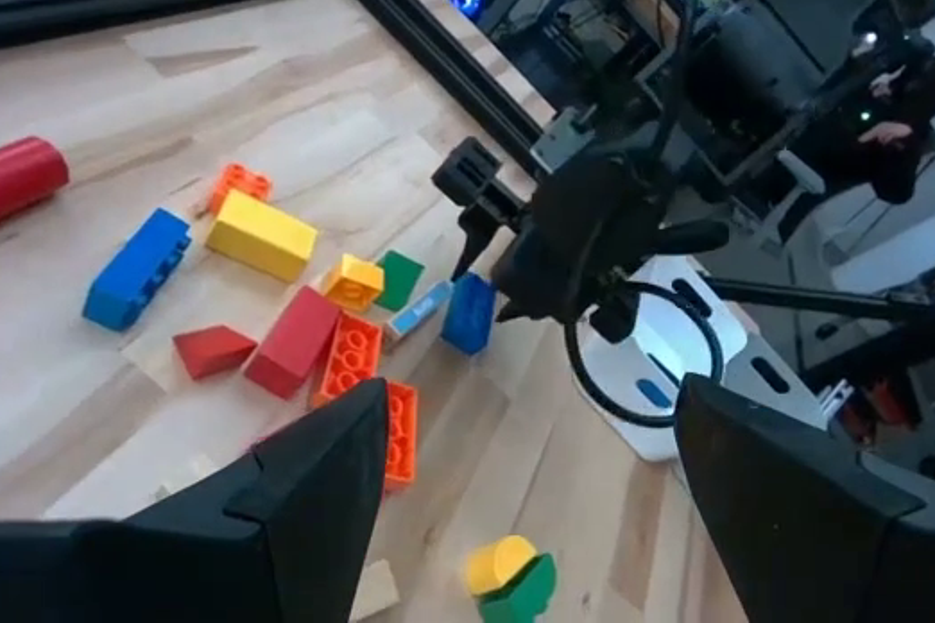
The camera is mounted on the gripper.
Give me the longest visible dimension of the red block seen at (x=294, y=346). I need it in cm.
6.4 cm
If you measured the wooden block seen at (x=258, y=235) with a tape, what would you get along its longest side in cm?
6.0 cm
the red block seen at (x=294, y=346) how wide
I need it in cm.
3.1 cm
what is distance of the blue brick seen at (x=135, y=274) to the camera
I need it in cm.
29.9 cm
In this image, is the wooden block seen at (x=258, y=235) narrower than 2 cm? Return a boolean.
False
Figure out the length of the blue brick seen at (x=135, y=274). I need it in cm.
7.0 cm
what is distance of the red block seen at (x=294, y=346) to the camera
I need it in cm.
33.9 cm
